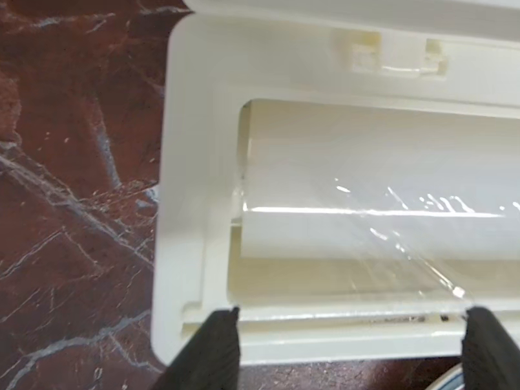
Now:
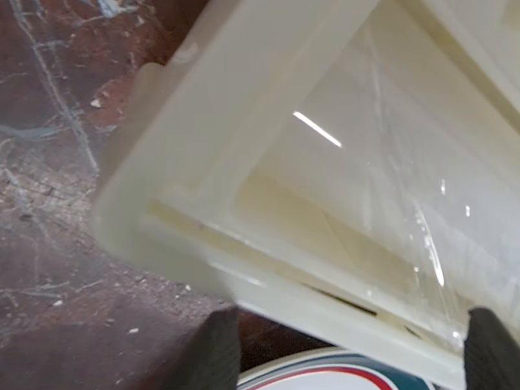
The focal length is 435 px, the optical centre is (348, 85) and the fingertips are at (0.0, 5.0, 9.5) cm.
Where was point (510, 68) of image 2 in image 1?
[375, 88]
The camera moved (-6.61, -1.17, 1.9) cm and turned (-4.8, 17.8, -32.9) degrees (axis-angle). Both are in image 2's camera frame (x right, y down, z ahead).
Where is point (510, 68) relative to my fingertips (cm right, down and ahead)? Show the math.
In image 1: (375, 88)
Lens distortion: small
With the camera's turn undone = (375, 88) rotated by (4.8, -17.8, 32.9) degrees = (249, 29)
Disparity in x = 249 - 510 = -261 px
Pixels from centre = 249 - 348 = -99 px
Depth = (focal length · move right - pixels from centre · move ahead) / disparity = (435 · (-6.61) - (-99) · 1.9) / (-261) = (-2875.35 - (-188.1)) / (-261) = -2687.25 / (-261) = 10.3 cm
Right of the camera = (x - centre x) · depth / focal length = (510 - 348) · 10.3 / 435 = 3.8 cm
Down from the camera = (y - centre y) · depth / focal length = (68 - 85) · 10.3 / 435 = -0.4 cm
From the fingertips = (right, down, depth) - fingertips = (3.8, -0.4, 10.3) - (0.0, 5.0, 9.5) = (3.8, -5.4, 0.8) cm
Between the fingers? no
